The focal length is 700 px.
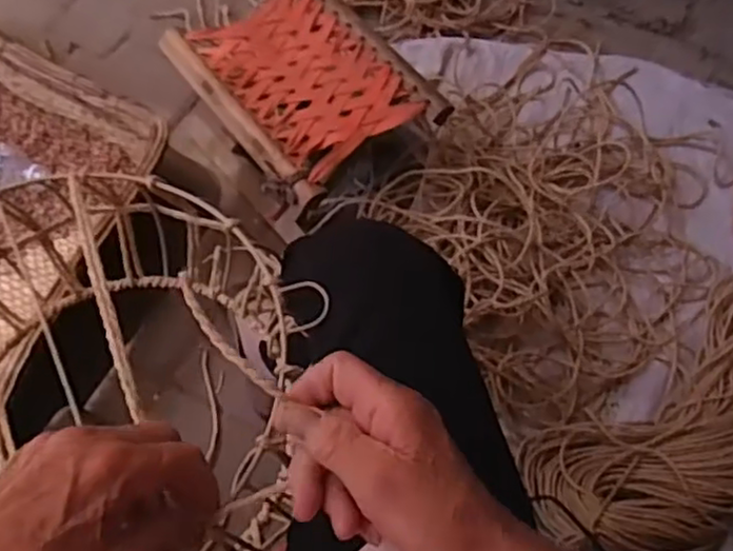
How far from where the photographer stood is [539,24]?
3.726 feet

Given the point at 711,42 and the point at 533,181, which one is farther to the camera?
the point at 711,42

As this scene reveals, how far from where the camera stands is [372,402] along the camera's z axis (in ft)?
1.010

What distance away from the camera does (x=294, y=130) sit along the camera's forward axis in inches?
32.91

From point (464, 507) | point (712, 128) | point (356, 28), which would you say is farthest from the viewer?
point (712, 128)

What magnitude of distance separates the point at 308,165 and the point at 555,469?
46.3 centimetres

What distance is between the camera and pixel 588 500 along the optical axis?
75.3cm

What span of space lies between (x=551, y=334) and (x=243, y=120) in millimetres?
465

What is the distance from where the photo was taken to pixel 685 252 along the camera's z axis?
98.3 cm

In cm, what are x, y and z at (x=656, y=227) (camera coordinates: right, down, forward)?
(43.1, -7.0, 99.6)

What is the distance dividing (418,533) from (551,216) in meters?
0.782

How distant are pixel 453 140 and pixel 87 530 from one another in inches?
32.52

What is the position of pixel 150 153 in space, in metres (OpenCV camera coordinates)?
(-0.249, -0.140, 0.866)

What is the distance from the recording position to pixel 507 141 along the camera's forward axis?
1035 mm

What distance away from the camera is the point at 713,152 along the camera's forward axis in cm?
103.9

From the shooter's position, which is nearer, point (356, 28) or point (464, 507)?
point (464, 507)

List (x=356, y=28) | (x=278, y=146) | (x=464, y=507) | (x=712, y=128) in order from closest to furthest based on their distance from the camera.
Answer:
(x=464, y=507) < (x=278, y=146) < (x=356, y=28) < (x=712, y=128)

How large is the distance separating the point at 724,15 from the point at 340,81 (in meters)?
0.648

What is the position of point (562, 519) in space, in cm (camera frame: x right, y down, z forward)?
(22.6, 28.0, 75.6)

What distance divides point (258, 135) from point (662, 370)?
597mm

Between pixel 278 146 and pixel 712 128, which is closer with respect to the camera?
pixel 278 146

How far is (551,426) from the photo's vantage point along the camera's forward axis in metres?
0.852

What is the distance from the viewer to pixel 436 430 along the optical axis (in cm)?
31.1
